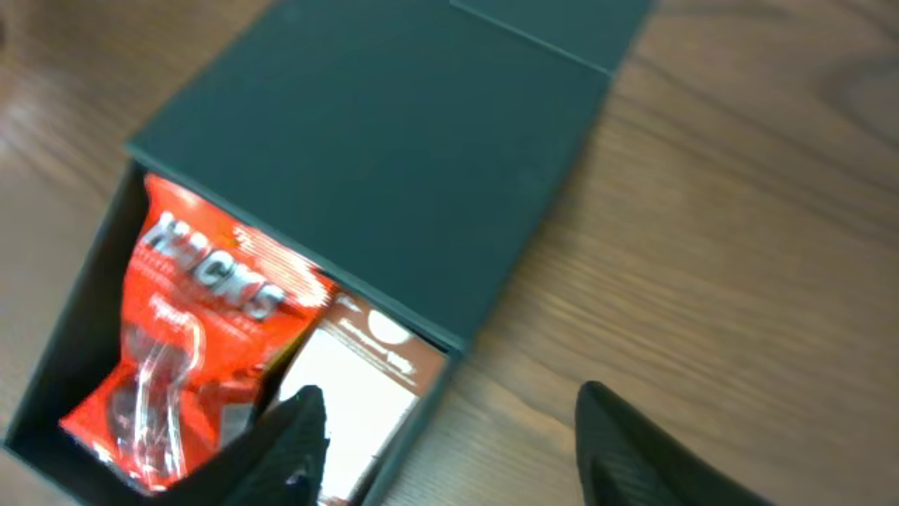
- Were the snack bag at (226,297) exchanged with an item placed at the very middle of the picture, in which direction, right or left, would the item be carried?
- Left.
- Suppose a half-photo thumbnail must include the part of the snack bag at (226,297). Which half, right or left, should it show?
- Left.
